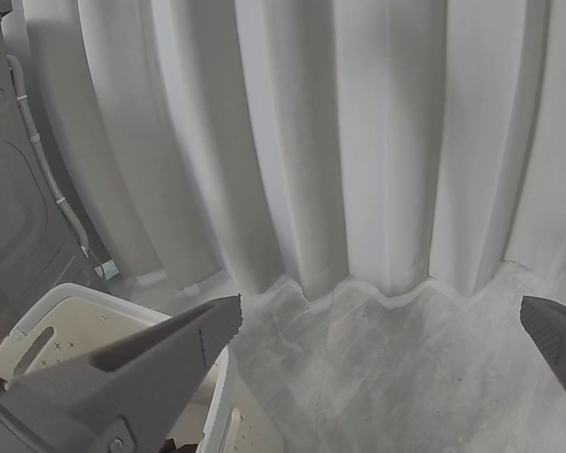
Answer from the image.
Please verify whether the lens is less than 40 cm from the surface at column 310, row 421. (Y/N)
N
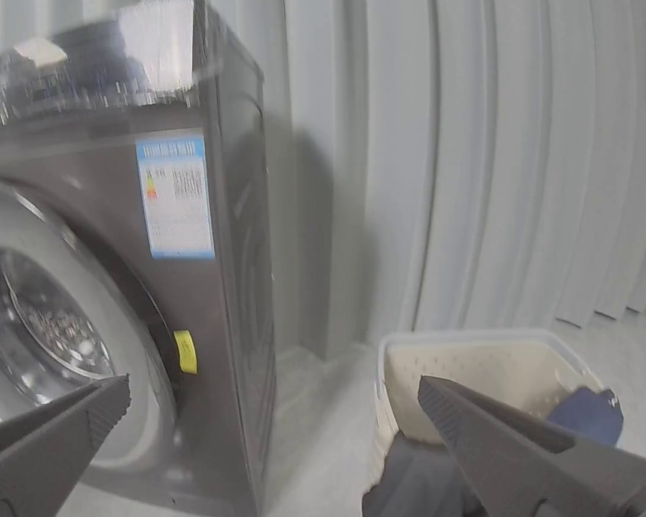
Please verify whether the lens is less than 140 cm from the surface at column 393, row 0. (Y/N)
Y
